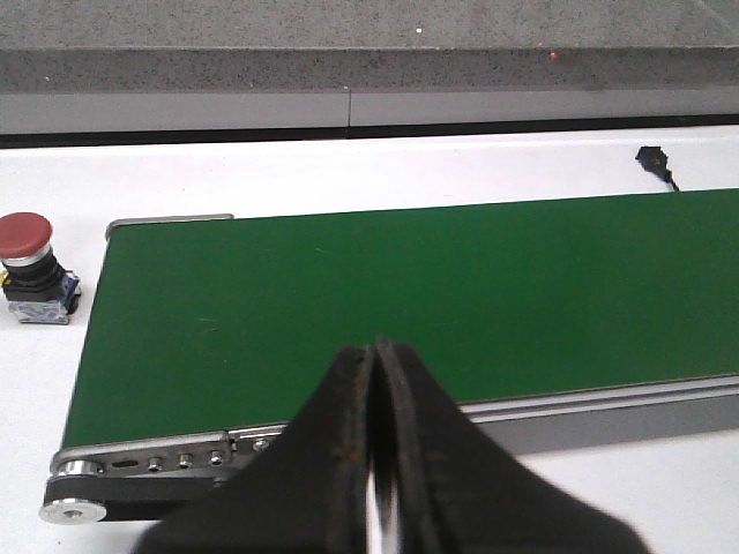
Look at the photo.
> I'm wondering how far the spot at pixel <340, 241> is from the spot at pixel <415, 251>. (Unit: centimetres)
approx. 4.9 centimetres
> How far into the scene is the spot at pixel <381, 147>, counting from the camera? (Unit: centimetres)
approx. 55.8 centimetres
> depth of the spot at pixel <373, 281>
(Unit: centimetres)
approx. 34.9 centimetres
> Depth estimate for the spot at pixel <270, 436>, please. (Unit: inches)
approx. 11.0 inches
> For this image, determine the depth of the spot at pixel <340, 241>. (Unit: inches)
approx. 14.6 inches
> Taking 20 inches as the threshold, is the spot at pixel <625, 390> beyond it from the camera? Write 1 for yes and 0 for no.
0
